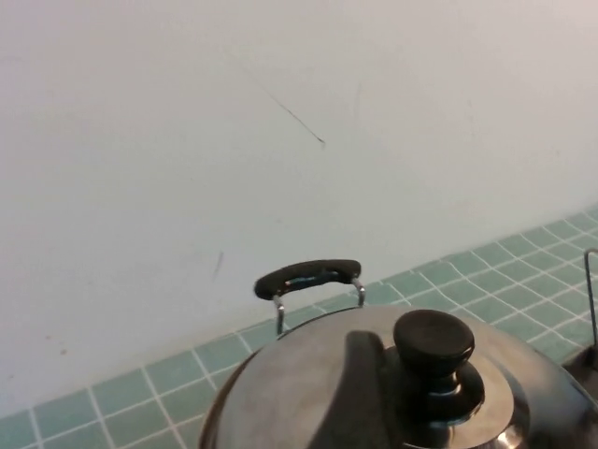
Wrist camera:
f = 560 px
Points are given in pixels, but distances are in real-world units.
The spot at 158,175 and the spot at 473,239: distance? They're about 44.9 cm apart.
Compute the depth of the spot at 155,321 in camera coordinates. 56.0 cm, roughly.
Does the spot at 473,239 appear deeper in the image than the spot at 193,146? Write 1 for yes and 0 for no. 1
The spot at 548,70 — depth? 67.3 cm from the camera.
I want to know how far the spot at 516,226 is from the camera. I'd say 80.1 cm.
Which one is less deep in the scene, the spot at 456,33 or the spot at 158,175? The spot at 158,175, by the look of it.
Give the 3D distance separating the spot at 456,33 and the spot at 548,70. I'd say 17.0 cm.
